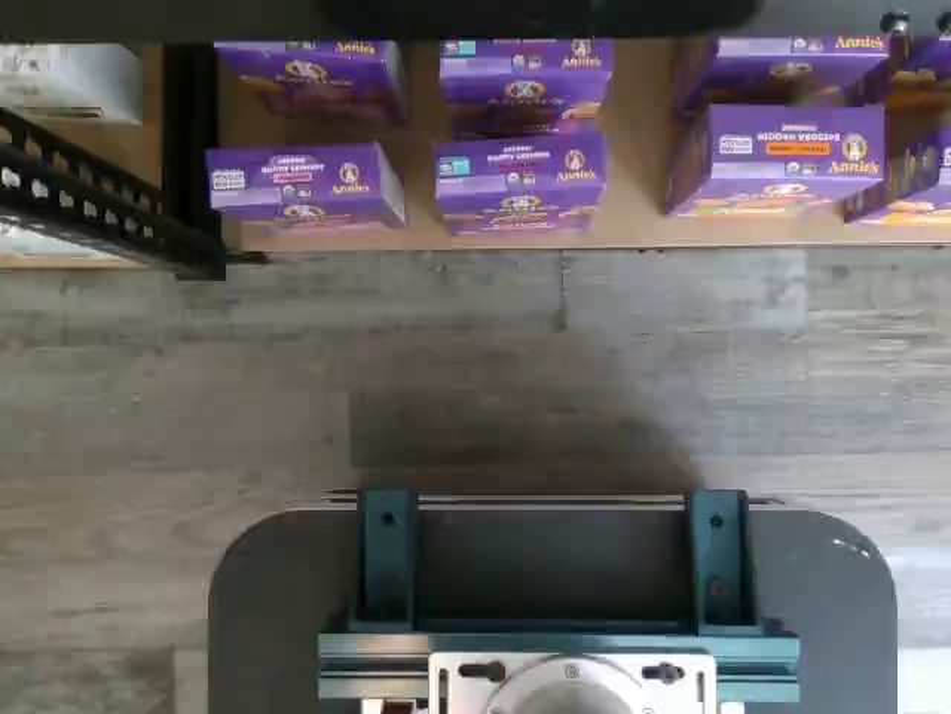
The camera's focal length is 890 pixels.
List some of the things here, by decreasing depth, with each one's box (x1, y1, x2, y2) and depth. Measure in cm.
white box: [0, 43, 143, 123]; 83.8 cm
purple Annie's box: [215, 42, 404, 123]; 82.9 cm
purple Annie's box: [844, 128, 951, 228]; 77.7 cm
purple Annie's box: [440, 39, 614, 138]; 77.2 cm
purple Annie's box: [673, 36, 889, 112]; 76.3 cm
purple Annie's box: [207, 143, 406, 231]; 74.0 cm
purple Annie's box: [435, 132, 606, 235]; 73.6 cm
purple Annie's box: [667, 106, 886, 217]; 73.1 cm

